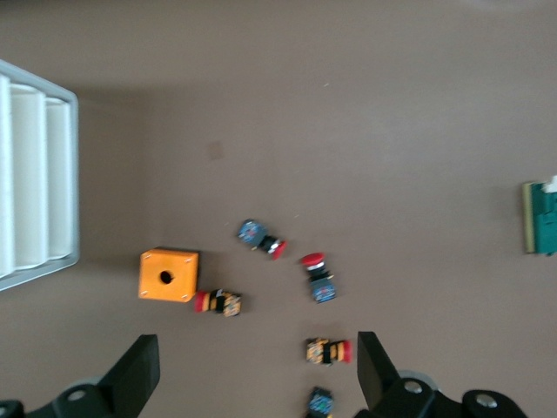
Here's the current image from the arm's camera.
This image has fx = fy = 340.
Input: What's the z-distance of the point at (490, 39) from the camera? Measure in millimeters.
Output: Approximately 559 millimeters
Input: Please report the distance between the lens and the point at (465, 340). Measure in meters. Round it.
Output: Approximately 0.60 meters
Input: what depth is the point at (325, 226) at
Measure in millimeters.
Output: Approximately 581 millimeters
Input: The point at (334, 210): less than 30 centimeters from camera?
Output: No
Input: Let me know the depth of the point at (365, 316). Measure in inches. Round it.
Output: Approximately 23 inches
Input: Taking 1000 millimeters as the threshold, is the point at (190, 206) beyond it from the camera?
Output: No
